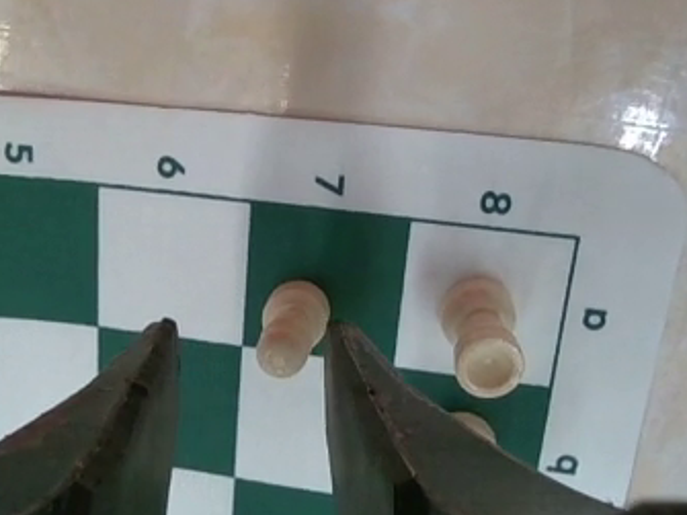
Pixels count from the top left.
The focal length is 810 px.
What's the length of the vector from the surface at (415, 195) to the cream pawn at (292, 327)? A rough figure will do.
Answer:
0.04 m
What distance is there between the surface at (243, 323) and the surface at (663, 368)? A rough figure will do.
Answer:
0.10 m
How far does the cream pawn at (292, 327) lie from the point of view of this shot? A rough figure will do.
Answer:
0.17 m
